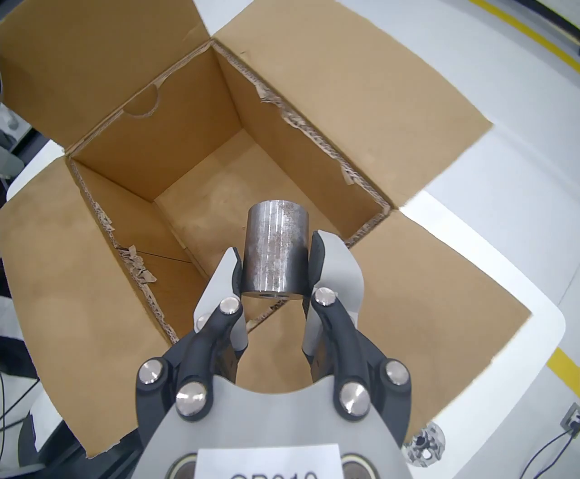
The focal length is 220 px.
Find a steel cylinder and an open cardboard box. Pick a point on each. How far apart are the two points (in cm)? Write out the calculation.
Steel cylinder: at (277, 226), depth ≈ 11.2 cm
Open cardboard box: at (180, 114), depth ≈ 29.6 cm
Difference in the image plane ≈ 22.2 cm
Depth difference = 29.6 − 11.2 = 18.4 cm
Straight-line distance = √(difference in the image plane² + depth difference²) = √(22.2² + 18.4²) = 28.8 cm
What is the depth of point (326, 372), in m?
0.076
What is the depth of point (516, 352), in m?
0.293
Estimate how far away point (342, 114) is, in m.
0.220
